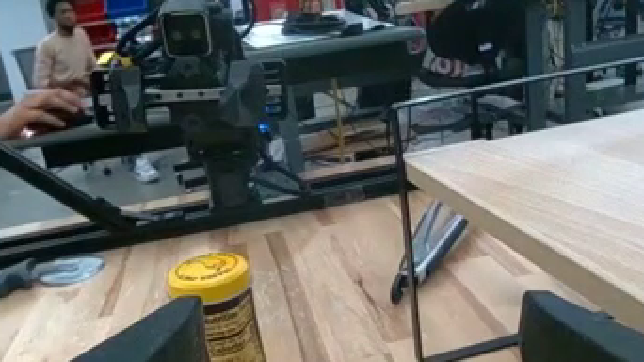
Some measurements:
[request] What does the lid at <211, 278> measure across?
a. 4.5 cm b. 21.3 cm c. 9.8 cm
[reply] a.
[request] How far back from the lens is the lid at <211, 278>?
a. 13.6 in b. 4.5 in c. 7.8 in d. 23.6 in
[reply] a.
